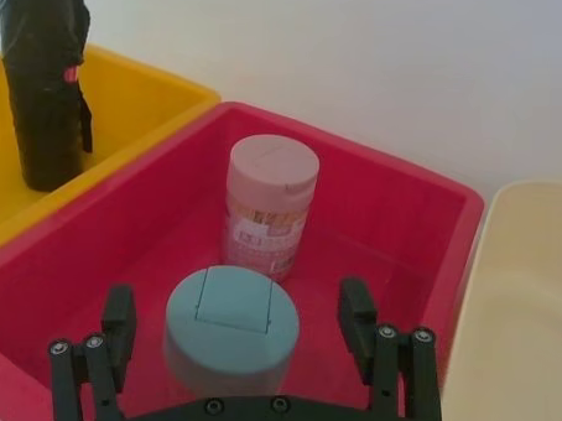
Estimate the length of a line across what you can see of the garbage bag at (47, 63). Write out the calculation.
Real size ≈ 4.8 cm
Edges: (4, 67), (82, 61)
Apparent size = √((82 − 4)² + (67 − 61)²) = 78 px
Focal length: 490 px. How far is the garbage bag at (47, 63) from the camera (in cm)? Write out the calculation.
Depth = focal length × real size / apparent size = 490 × 4.8 / 78 = 30.2 cm
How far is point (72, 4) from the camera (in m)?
0.28
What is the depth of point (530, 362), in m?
0.28
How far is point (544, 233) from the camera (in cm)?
30.4
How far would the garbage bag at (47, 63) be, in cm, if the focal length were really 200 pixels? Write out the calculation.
Depth = focal length × real size / apparent size = 200 × 4.8 / 78 = 12.3 cm
